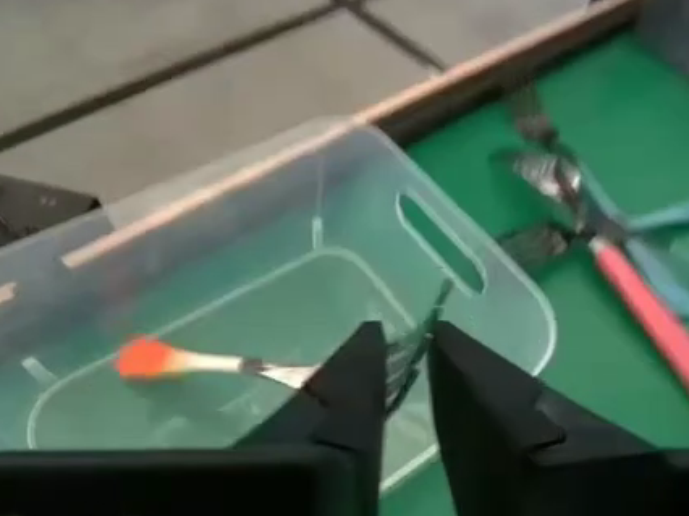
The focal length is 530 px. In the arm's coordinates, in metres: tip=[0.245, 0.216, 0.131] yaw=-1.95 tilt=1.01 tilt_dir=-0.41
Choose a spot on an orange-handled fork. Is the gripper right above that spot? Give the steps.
Orange-handled fork: at (199, 361)
Where the gripper would land: (368, 497)
Gap right in the image ≈ -0.077 m
Gap up in the image ≈ 0.056 m
Image right, in the arm's axes = (cos(yaw), sin(yaw)) = (cos(-1.95), sin(-1.95)) = (-0.370, -0.929)
Image up, in the arm's axes = (-sin(yaw), cos(yaw)) = (0.929, -0.370)
Move = gap right * image right + gap up * image up = -0.077 * (-0.370, -0.929) + 0.056 * (0.929, -0.370) = (0.081, 0.051) m
Target = tip + move = (0.245, 0.216) + (0.081, 0.051) = (0.326, 0.267) m
Distance to move = sqrt(0.081^2 + 0.051^2) = 0.096 m
Lined up (within 0.02 m)? 0.096 >= 0.02, so no
